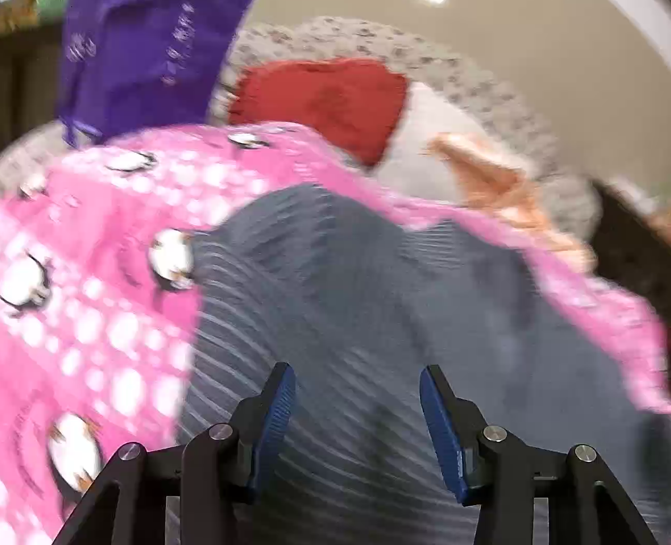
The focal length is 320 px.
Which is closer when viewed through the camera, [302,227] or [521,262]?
[302,227]

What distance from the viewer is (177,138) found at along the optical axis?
0.25 metres

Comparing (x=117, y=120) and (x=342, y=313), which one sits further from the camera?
(x=117, y=120)

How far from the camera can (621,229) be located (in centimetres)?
79.9

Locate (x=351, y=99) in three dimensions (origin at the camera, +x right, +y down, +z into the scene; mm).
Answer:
(32, -411, 678)

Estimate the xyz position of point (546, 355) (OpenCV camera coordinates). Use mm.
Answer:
(170, 65, 212)

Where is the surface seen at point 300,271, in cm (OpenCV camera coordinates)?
(-2.0, -0.1, 17.8)

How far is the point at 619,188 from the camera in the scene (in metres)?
0.92

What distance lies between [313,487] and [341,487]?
0.044ft

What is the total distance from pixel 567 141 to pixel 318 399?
48.44 inches

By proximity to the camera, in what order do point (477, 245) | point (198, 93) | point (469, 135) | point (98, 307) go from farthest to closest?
point (469, 135) > point (198, 93) > point (477, 245) > point (98, 307)

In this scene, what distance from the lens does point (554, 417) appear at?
0.18m

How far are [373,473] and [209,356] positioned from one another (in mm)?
95

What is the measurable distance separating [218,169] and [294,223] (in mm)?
98

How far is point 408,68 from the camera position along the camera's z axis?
732mm

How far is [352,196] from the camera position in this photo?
245mm

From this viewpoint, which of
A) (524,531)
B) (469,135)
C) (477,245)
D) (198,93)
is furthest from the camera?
(469,135)

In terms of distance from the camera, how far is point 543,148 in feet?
2.51

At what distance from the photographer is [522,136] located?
0.76 meters

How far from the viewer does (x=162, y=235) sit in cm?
19.4

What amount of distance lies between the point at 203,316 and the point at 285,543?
0.11 m

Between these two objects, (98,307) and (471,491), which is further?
(98,307)

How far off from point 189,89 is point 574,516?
2.088ft
